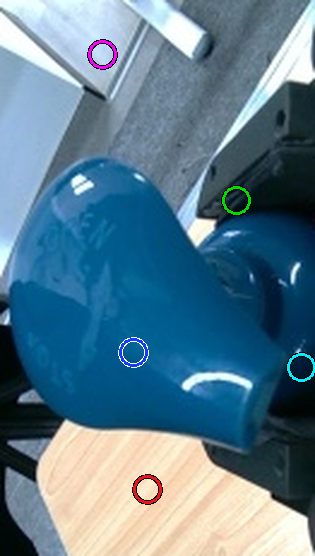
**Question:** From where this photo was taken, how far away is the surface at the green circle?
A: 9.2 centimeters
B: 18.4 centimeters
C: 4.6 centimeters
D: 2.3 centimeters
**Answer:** A

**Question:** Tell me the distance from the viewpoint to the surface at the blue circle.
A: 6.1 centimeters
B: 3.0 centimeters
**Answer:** A

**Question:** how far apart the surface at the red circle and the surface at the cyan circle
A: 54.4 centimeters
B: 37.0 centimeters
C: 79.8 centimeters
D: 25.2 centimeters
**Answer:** B

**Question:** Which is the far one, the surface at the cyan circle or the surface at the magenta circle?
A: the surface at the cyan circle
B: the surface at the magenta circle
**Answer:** B

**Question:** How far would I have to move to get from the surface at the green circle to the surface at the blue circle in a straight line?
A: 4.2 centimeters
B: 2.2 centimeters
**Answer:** A

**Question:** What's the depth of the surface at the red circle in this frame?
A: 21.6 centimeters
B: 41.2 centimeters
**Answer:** B

